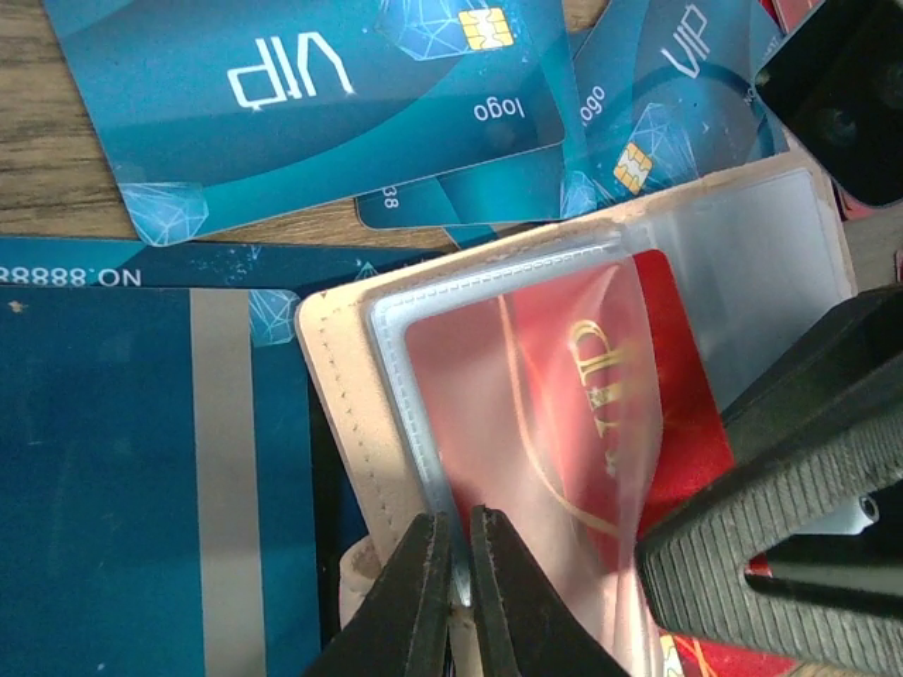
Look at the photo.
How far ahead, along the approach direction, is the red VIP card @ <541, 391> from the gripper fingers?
21 mm
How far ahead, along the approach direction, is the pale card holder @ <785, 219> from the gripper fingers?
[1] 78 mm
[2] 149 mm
1
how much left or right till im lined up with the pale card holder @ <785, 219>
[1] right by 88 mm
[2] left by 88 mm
1
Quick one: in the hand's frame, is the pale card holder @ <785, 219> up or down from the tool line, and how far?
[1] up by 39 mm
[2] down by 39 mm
1
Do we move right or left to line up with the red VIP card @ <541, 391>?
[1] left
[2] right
2
